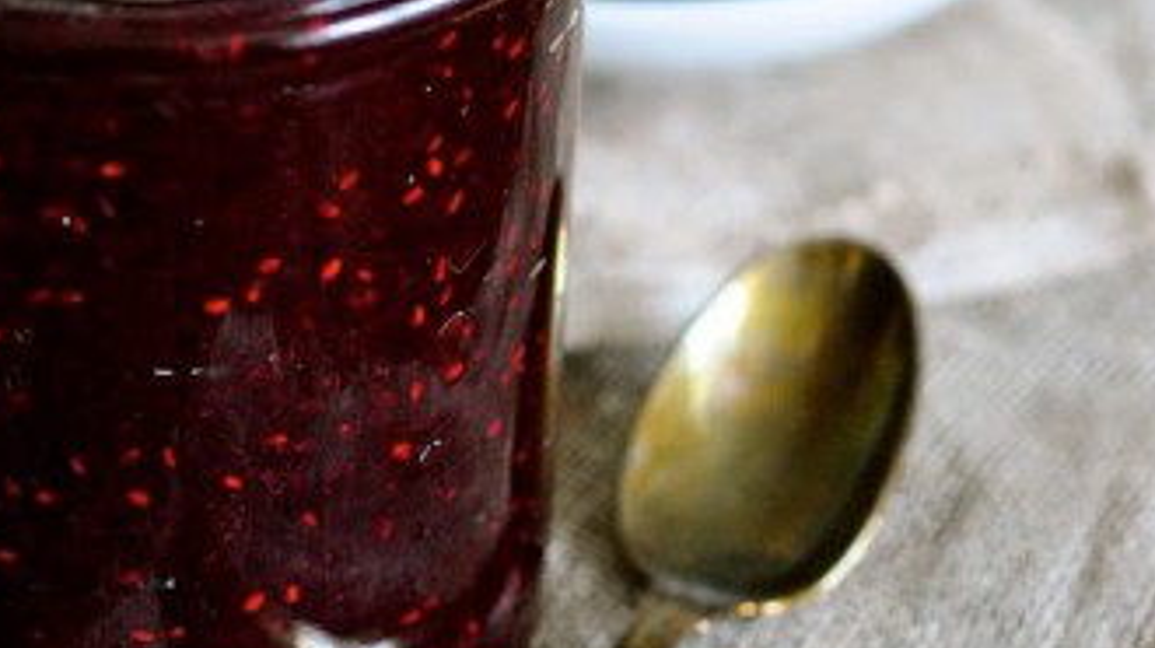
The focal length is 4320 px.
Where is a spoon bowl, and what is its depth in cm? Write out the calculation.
Location: (771, 429)
Edge pixels: (687, 600), (862, 246)
Apparent size = sqrt((862 - 687)**2 + (600 - 246)**2) = 395 px
Actual size ~ 3.5 cm
Depth = focal length * actual size / apparent size = 4320 * 3.5 / 395 = 38.3 cm
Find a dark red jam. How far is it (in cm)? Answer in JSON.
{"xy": [113, 229], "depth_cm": 31.2}
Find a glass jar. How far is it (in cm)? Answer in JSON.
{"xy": [117, 169], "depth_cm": 30.9}
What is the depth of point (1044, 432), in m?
0.39
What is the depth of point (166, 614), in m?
0.33
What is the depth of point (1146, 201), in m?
0.42
